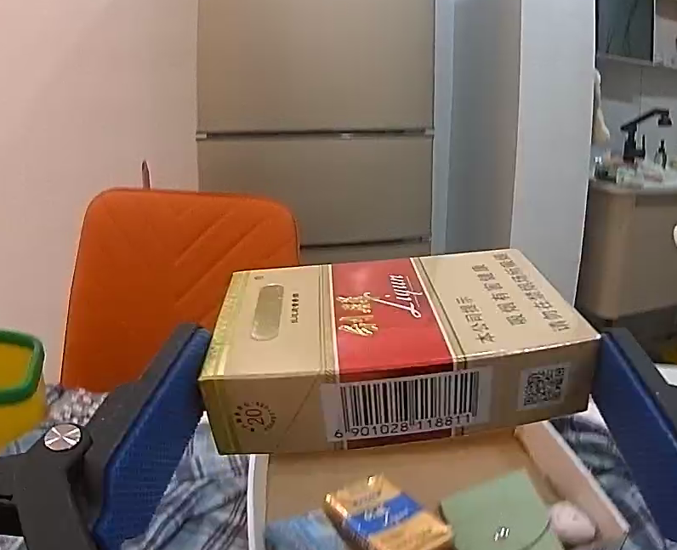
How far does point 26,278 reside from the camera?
156.6 centimetres

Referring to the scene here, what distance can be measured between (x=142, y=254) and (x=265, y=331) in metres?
0.64

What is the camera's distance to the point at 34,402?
38.4cm

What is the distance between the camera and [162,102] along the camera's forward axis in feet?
4.79

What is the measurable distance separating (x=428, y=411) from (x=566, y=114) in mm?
1334

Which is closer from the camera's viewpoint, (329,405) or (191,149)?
(329,405)

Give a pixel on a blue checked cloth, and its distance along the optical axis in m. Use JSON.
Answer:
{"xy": [180, 522], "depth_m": 0.348}

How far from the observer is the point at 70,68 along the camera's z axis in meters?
1.38

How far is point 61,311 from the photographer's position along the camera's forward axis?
1.62 m

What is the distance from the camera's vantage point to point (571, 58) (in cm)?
118.1

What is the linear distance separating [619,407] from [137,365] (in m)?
0.73

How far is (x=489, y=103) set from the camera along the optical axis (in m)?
1.36

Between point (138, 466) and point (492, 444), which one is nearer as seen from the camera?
point (138, 466)

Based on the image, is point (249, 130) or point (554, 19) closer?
point (249, 130)

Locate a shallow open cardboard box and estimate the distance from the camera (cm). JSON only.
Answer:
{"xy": [604, 543], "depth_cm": 27.9}

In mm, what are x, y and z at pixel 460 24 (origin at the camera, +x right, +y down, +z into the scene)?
(378, -786, 1478)

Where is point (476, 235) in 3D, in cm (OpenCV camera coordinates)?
(41.2, -11.3, 152.4)

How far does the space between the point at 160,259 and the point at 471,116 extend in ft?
3.64

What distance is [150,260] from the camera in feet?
2.31
